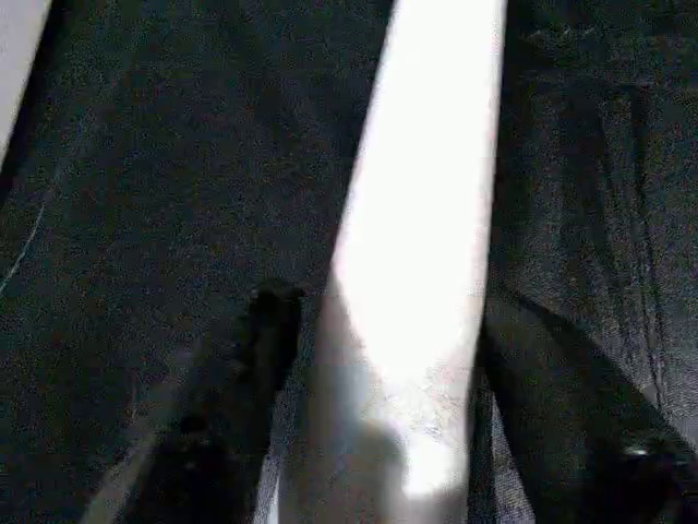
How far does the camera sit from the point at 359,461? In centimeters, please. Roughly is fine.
~8 centimeters
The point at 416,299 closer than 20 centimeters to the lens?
yes
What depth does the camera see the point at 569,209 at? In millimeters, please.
~152 millimeters
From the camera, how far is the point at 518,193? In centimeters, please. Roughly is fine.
~16 centimeters
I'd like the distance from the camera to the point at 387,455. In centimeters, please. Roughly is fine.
~8 centimeters
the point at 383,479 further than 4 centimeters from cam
yes
